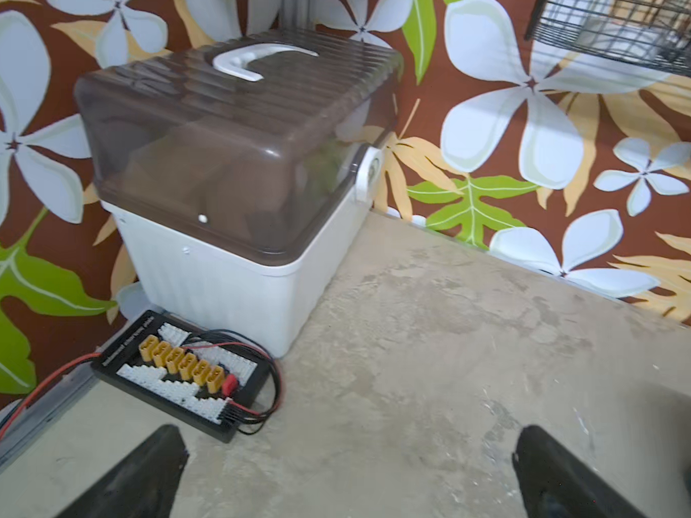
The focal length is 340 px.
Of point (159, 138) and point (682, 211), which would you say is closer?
point (159, 138)

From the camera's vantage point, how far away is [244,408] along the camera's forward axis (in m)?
0.283

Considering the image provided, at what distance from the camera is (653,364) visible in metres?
0.407

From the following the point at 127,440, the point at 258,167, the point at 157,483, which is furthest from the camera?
the point at 127,440

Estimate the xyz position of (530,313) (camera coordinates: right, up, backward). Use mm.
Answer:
(240, -66, -441)

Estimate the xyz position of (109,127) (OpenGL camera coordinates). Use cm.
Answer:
(-16.3, 8.5, -23.7)

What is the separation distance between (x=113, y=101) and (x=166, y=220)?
80mm

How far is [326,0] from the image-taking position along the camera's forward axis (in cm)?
46.3

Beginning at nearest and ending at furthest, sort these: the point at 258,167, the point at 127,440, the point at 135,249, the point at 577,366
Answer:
the point at 258,167 < the point at 127,440 < the point at 135,249 < the point at 577,366

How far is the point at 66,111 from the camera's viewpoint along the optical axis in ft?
0.853

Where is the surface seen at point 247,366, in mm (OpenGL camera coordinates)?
(-91, -93, -318)

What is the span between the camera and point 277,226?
0.237m

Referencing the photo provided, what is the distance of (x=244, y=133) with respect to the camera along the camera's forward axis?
21.0 cm

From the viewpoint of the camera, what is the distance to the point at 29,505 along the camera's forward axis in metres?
0.241

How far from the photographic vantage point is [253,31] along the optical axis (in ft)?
1.402

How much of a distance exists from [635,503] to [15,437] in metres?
0.520

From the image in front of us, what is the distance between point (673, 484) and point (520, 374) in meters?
0.144

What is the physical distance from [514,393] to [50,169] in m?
0.456

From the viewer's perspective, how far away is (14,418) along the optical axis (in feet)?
0.967

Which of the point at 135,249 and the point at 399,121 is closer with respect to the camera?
the point at 135,249

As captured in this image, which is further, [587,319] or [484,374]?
[587,319]

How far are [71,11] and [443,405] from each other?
42.5 centimetres

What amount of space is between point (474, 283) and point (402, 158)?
0.215 meters
